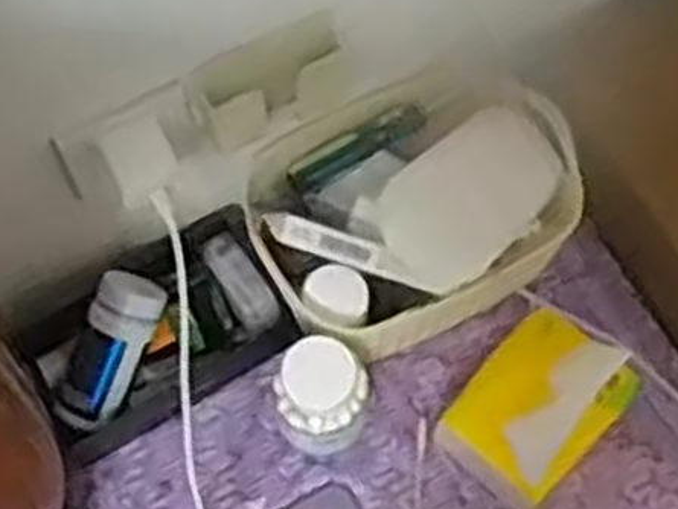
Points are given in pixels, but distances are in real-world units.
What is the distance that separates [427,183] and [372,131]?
0.082 metres

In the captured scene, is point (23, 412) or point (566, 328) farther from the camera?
point (566, 328)

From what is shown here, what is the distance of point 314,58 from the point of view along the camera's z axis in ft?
2.507

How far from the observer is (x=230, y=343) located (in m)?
0.882

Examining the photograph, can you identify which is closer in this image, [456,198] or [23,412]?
[23,412]

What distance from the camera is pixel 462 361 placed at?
34.86 inches

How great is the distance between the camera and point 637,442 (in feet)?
2.835

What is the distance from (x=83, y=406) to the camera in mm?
837

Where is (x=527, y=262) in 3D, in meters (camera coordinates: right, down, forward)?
(0.133, 0.006, 0.822)

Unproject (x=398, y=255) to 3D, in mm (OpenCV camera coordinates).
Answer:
(40, 0, 790)

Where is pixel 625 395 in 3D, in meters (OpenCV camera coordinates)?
(0.198, 0.097, 0.809)

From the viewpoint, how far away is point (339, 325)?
803 millimetres

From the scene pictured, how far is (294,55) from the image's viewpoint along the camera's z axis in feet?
2.485

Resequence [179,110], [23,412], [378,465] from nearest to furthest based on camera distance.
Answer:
[23,412]
[179,110]
[378,465]

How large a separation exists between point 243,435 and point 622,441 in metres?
0.281

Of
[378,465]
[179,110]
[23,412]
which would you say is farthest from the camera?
[378,465]

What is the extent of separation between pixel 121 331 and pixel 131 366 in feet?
0.098

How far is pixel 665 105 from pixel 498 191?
1.132 feet

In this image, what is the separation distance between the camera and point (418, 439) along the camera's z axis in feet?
2.829

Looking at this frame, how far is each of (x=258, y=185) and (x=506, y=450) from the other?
266 mm

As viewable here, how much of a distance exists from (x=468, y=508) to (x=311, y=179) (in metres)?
0.265

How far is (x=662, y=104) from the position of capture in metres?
1.075

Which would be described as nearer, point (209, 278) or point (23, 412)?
point (23, 412)
